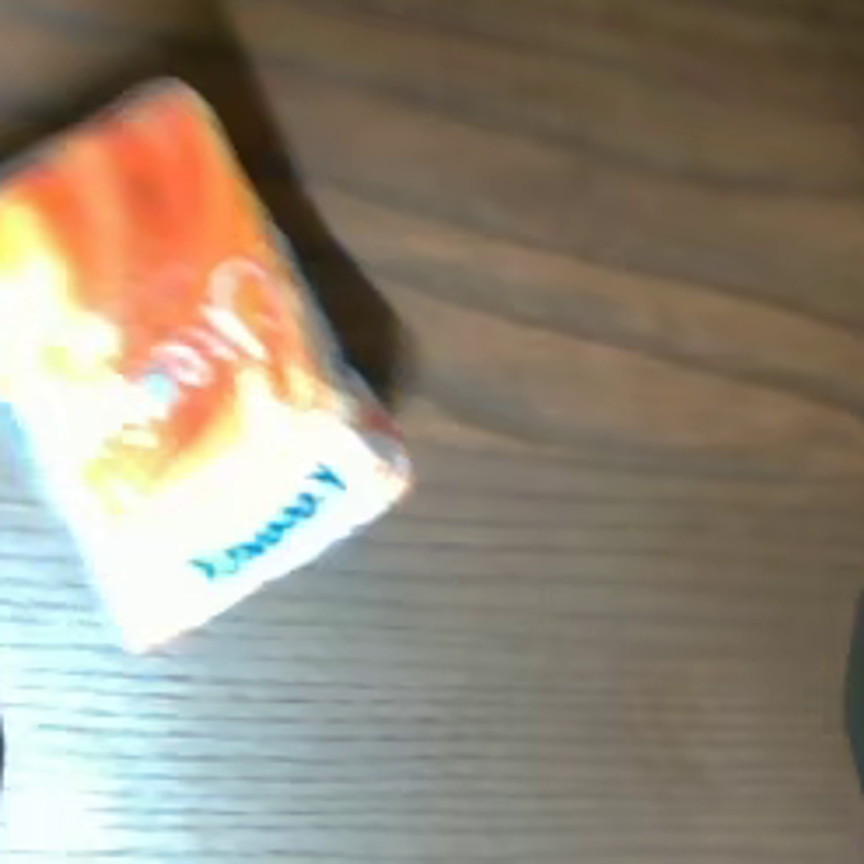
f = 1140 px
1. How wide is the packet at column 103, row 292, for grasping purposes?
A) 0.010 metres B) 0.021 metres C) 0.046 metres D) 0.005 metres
C
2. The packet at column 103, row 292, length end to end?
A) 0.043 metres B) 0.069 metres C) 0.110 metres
B
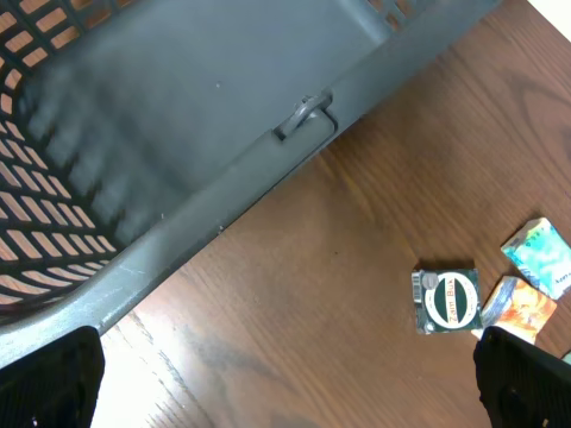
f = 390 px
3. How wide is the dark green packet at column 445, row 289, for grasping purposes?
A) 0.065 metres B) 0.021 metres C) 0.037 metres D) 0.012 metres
A
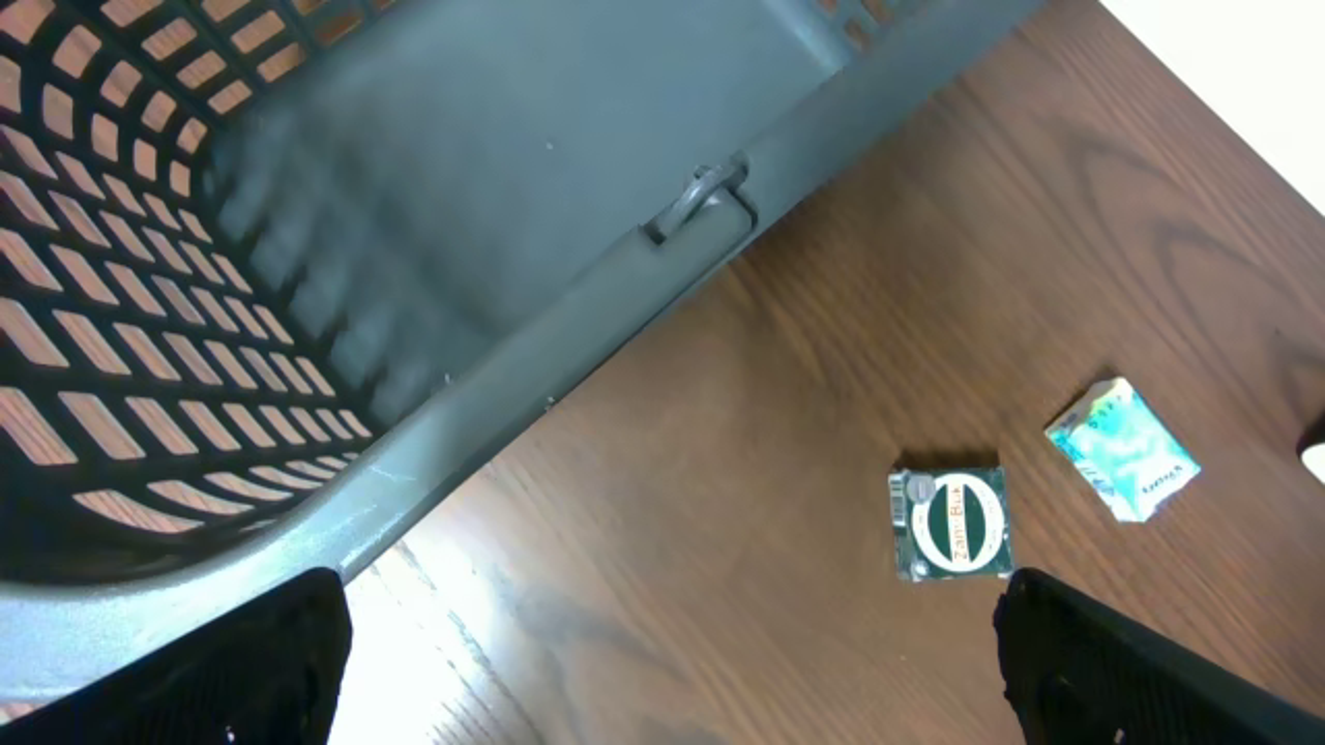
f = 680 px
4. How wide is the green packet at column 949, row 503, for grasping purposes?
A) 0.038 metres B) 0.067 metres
B
